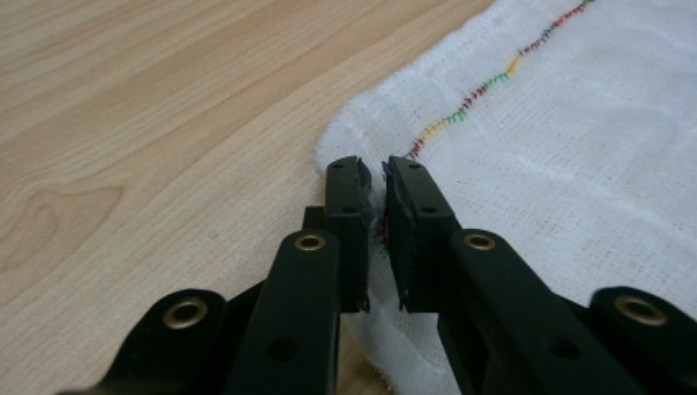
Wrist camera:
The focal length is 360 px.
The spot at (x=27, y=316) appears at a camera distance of 0.096 meters.
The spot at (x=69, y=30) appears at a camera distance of 0.143 meters.
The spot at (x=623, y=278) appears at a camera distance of 0.108 meters.
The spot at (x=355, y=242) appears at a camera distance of 0.081 meters.
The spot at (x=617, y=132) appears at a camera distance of 0.138 meters.
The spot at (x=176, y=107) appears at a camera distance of 0.130 meters.
